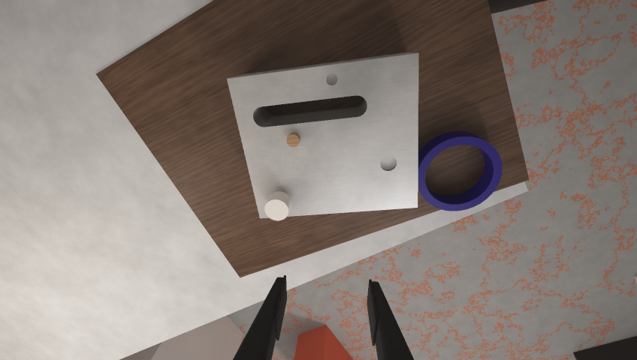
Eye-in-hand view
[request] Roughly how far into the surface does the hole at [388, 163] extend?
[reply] 0.4 cm
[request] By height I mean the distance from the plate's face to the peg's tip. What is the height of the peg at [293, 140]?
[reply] 0.8 cm
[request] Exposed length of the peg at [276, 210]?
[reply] 2.0 cm
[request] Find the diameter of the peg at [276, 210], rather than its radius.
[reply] 2.7 cm
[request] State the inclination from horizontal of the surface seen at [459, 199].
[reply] 89°
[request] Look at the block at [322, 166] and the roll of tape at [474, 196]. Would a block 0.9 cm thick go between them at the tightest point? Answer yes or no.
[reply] No
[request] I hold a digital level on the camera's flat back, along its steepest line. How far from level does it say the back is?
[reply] 24°
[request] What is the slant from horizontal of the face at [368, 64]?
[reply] 0°
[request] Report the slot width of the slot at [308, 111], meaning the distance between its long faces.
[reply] 2.1 cm
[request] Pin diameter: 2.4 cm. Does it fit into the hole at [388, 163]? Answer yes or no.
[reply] No
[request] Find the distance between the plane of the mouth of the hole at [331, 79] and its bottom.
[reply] 0.4 cm
